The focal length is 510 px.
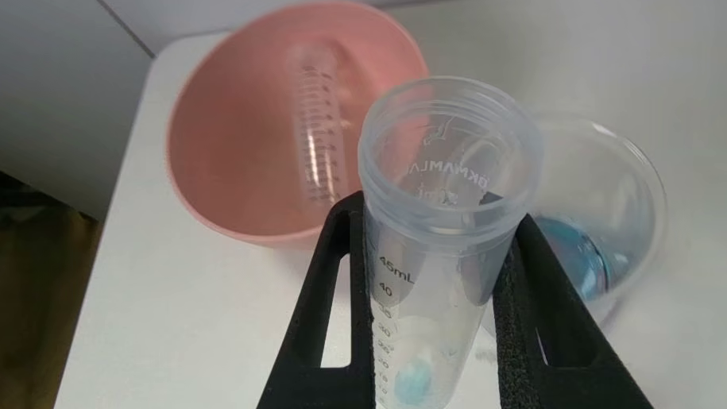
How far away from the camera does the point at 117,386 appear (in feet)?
1.079

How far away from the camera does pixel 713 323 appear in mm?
246

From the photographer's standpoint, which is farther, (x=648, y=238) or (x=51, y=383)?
(x=51, y=383)

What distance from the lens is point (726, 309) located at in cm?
24.7

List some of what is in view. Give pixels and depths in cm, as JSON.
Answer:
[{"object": "pink bowl", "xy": [253, 129], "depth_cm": 33.7}]

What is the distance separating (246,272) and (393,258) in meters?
0.249

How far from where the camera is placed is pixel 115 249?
0.374 m

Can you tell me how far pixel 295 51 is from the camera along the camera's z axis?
30.9 centimetres

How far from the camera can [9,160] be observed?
2.214 ft

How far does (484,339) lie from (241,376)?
0.147 m

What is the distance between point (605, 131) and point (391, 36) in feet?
0.450

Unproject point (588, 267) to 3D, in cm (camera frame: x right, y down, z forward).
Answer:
(12.2, 3.4, 27.0)

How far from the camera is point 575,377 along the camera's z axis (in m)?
0.073

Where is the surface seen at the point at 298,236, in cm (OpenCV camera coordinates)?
(-3.1, 1.5, 24.7)

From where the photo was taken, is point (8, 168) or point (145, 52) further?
point (8, 168)

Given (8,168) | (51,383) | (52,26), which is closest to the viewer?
(52,26)

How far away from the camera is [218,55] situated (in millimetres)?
308
